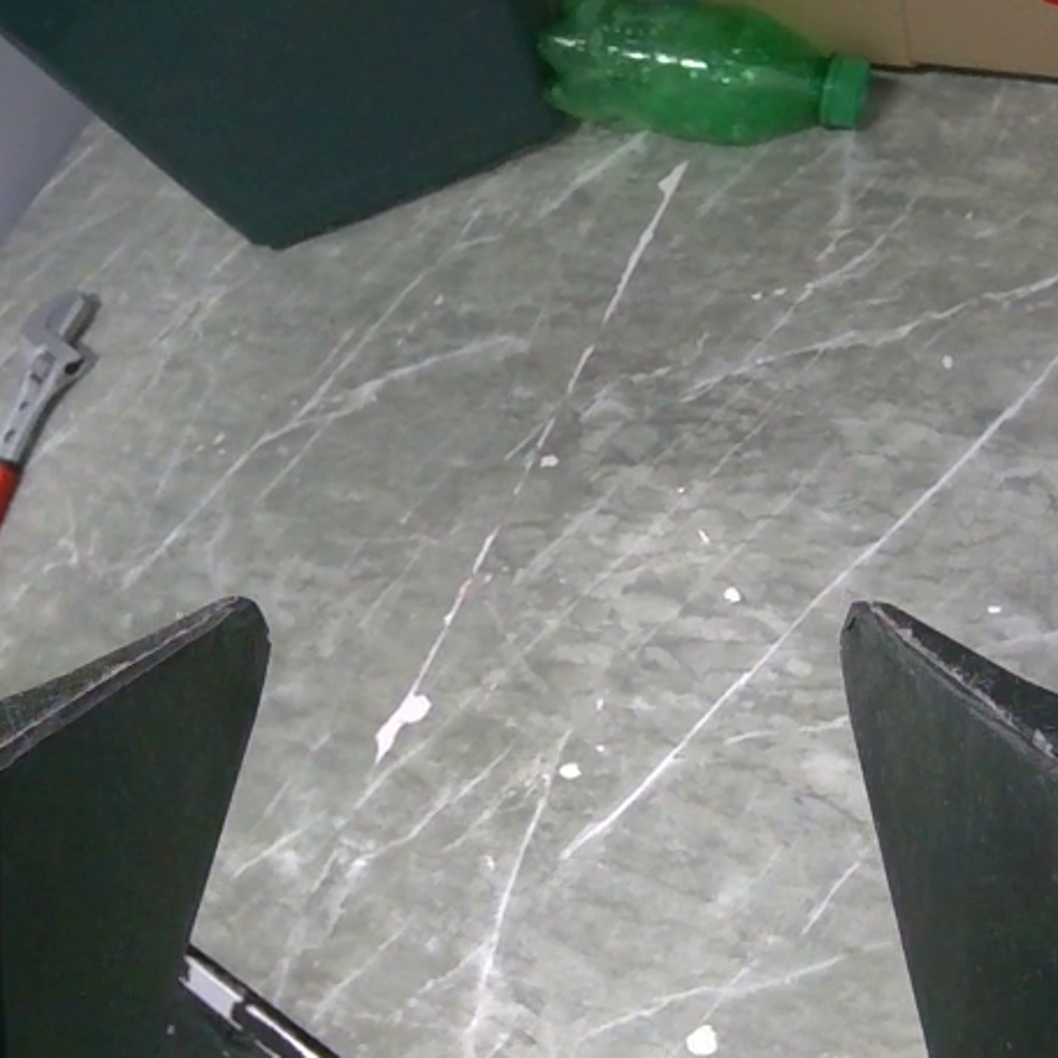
### Would the orange-handled wrench seen at (56, 363) have a smaller row number than the green bottle seen at (692, 70) in an image array where row 0 is the top?
1. no
2. yes
1.

### If a detector's box for the orange-handled wrench seen at (56, 363) landed squarely on the green bottle seen at (692, 70), is the box displaced to the right or left of where it belongs?
1. left
2. right
2.

### Suppose the photo fades out column by column, beginning on the left. Is the green bottle seen at (692, 70) gone before the middle of the picture?
1. no
2. yes
1.

### Cropping away the half of the image without the orange-handled wrench seen at (56, 363), which half would be kept, right or left?
1. left
2. right
1.

